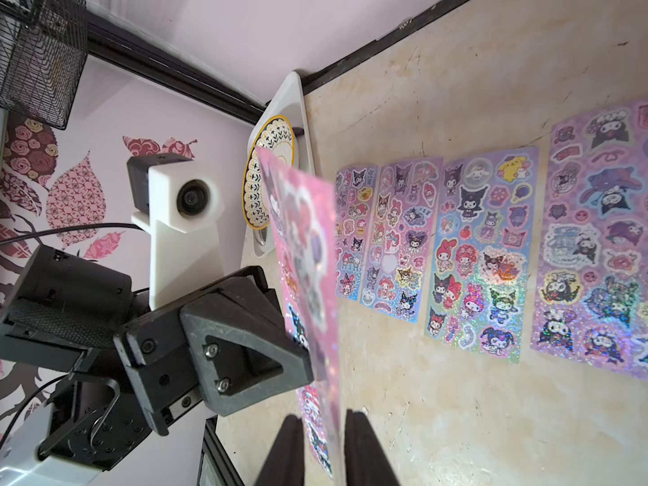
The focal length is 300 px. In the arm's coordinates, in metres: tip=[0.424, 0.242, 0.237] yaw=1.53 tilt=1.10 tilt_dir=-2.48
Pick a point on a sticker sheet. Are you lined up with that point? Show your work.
Sticker sheet: pixel (627, 276)
Spot straight below the gripper: (554, 387)
Error right in the image ≈ 0.054 m
Error up in the image ≈ 0.068 m
Image right, in the arm's axes = (cos(yaw), sin(yaw)) = (cos(1.53), sin(1.53)) = (0.041, 0.999)
Image up, in the arm's axes = (-sin(yaw), cos(yaw)) = (-0.999, 0.041)
Move = error right × image right + error up × image up = 0.054 × (0.041, 0.999) + 0.068 × (-0.999, 0.041) = (-0.066, 0.057) m
New position = tip + move = (0.424, 0.242) + (-0.066, 0.057) = (0.358, 0.299) m
Length of the move = √((-0.066)² + 0.057²) = 0.087 m
Lined up (within 0.02 m)? 0.087 ≥ 0.02, so no
